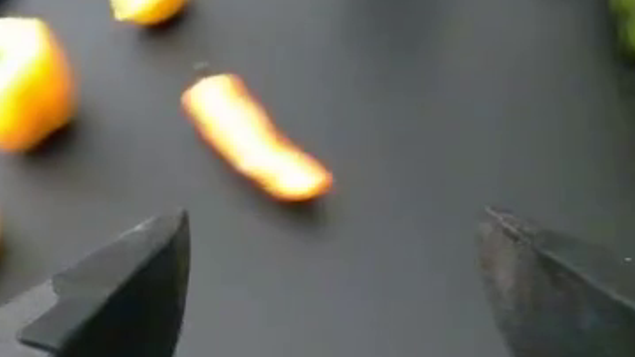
Of the two, the surface at [99, 310] and the surface at [405, 158], which is closest to the camera? Answer: The surface at [99, 310]
Of the two, the surface at [41, 276] and the surface at [91, 78], which is closest to the camera? Answer: The surface at [41, 276]
Depth reading at the surface at [124, 179]? Answer: 38.4 cm
distance the surface at [145, 172] and the surface at [167, 197] Answer: 2.9 cm
Please estimate how far the surface at [99, 310] lies from the surface at [41, 276]. Answer: 31.1 cm
Give me the depth of the surface at [167, 197]. Answer: 37.2 cm
Check: the surface at [145, 172] nearer than 20 cm to camera? Answer yes or no. Answer: No
